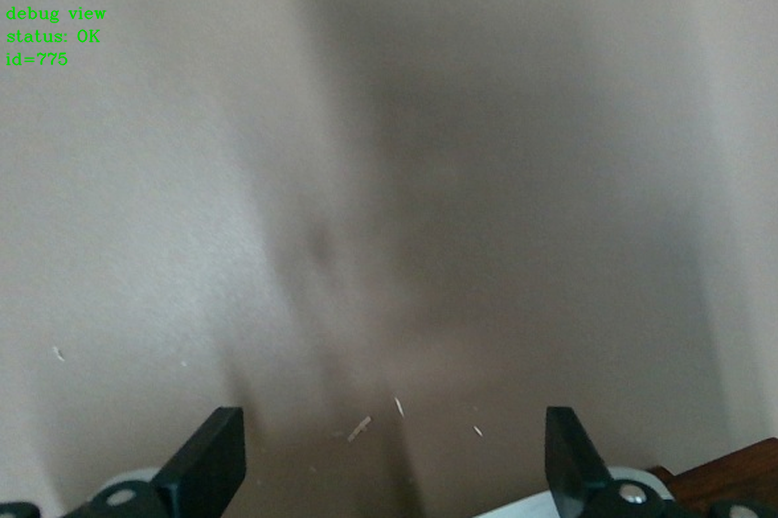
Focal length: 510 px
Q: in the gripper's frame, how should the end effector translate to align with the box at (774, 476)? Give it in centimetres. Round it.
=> right 17 cm, then down 5 cm
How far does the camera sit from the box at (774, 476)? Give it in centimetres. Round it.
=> approximately 23 cm
